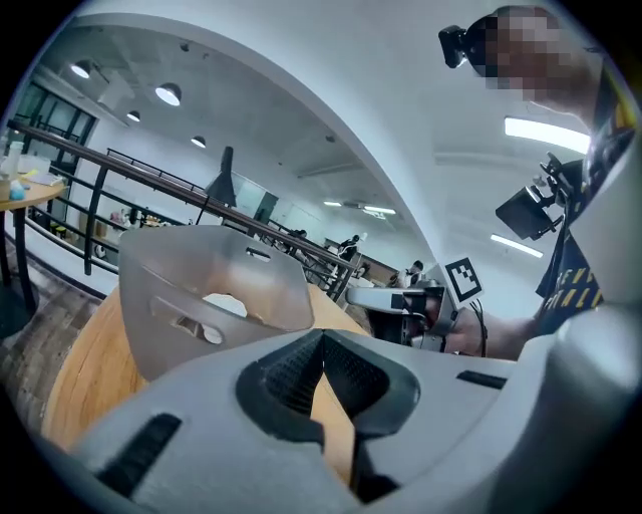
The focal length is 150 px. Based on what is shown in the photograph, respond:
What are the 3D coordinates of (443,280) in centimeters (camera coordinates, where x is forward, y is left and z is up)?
(16.3, -16.1, -3.2)

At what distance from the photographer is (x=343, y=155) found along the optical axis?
3.539m

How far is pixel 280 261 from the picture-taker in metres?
0.452

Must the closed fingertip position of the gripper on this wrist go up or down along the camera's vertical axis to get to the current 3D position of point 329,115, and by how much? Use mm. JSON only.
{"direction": "up", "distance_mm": 1322}

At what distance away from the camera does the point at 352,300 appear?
0.579 ft

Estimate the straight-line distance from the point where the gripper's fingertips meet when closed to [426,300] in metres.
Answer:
0.141

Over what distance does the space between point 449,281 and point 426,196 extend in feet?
10.165

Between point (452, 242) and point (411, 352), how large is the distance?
17.185ft

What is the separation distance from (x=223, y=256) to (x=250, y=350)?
0.416 metres

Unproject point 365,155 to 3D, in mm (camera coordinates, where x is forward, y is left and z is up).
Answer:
(1430, -497, 1097)

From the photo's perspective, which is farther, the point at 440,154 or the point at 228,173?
the point at 440,154

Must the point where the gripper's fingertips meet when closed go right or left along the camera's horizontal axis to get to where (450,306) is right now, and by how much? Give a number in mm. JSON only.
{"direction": "right", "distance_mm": 155}

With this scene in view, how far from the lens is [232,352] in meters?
0.069

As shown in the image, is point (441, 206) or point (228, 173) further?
point (441, 206)

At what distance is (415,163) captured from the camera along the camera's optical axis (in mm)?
1917

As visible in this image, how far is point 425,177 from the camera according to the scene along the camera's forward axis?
7.179 feet

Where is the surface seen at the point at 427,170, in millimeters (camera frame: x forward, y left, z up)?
(2151, -1928, 1535)

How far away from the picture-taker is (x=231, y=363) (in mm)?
59

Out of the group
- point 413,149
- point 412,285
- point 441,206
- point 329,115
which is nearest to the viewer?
point 412,285

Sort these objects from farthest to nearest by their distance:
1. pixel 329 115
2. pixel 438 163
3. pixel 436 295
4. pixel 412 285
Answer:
1. pixel 438 163
2. pixel 329 115
3. pixel 412 285
4. pixel 436 295

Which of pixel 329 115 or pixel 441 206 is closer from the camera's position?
pixel 329 115

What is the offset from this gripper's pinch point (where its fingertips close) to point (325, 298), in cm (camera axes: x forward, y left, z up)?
(85.1, -2.9, -22.5)

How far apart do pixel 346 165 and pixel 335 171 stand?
0.546 m

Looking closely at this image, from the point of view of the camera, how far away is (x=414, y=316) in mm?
168

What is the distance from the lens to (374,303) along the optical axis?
17.1 centimetres

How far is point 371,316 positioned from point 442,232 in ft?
15.294

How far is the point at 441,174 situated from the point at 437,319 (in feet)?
11.702
